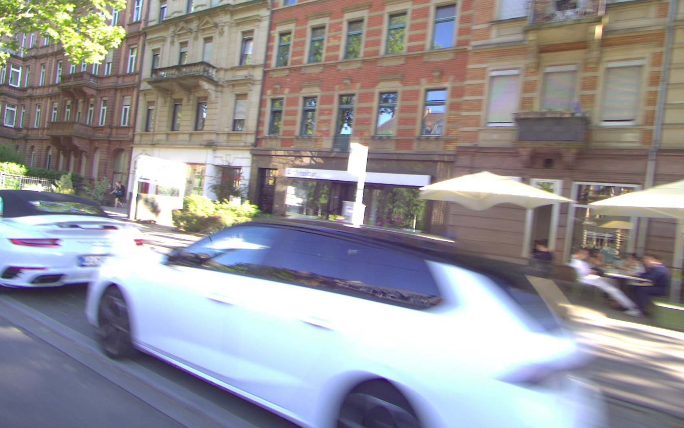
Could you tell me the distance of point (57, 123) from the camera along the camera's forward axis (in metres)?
32.0

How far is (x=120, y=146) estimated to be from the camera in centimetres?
2973

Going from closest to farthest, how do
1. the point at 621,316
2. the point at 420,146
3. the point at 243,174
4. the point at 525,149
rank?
the point at 621,316
the point at 525,149
the point at 420,146
the point at 243,174

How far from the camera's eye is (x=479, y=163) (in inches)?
599

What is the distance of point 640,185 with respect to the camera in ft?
40.4

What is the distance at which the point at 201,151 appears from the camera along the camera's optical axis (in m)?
24.3

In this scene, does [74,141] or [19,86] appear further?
[19,86]

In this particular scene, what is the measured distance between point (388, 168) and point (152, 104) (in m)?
19.4

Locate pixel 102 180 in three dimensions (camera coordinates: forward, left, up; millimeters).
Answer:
(30405, 17781, 2393)

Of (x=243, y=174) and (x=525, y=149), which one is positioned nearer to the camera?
(x=525, y=149)

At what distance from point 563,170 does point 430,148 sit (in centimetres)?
516

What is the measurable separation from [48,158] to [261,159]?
1049 inches

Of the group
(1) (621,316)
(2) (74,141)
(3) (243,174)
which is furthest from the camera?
(2) (74,141)

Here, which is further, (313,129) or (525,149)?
(313,129)

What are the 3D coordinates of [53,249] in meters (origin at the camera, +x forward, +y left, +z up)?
(5.05, 3.55, -0.42)

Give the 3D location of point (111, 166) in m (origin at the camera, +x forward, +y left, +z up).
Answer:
(30.59, 17.24, 3.42)

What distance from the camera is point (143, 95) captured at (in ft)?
93.1

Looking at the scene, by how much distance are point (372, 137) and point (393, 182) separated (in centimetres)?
256

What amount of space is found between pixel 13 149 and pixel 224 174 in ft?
73.8

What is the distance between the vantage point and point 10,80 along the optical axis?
135 feet

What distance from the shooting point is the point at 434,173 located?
16.3 meters

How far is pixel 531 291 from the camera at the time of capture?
211cm

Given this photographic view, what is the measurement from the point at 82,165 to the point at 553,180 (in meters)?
34.1
